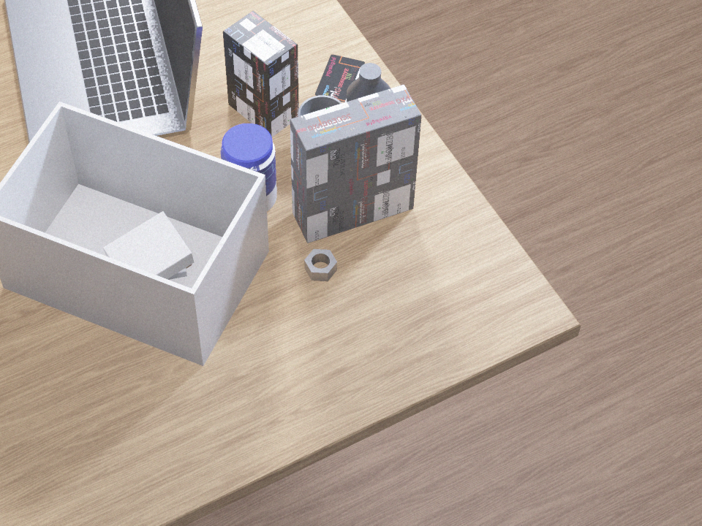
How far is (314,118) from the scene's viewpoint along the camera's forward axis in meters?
1.866

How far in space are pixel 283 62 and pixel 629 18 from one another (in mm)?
1743

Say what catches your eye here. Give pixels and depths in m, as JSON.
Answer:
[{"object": "box", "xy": [262, 73], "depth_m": 2.004}]

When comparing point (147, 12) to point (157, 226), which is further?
point (147, 12)

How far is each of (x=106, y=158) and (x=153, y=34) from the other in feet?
1.030

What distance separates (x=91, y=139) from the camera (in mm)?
1946

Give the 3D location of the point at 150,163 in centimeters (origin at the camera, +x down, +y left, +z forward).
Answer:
(-13.3, 26.7, 193.2)

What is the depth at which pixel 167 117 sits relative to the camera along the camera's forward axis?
211.2 centimetres

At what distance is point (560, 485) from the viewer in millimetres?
2819

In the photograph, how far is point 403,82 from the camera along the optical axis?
3.405 metres

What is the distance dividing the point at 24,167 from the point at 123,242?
16.1 cm

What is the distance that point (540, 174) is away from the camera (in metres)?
3.256

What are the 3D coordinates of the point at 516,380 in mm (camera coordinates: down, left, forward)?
(240, -336, 2950)

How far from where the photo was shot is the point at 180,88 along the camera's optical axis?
2.103 m

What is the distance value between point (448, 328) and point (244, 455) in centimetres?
32.4

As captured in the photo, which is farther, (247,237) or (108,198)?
(108,198)

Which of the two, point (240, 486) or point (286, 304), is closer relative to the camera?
point (240, 486)

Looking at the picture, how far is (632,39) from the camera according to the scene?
11.472 ft
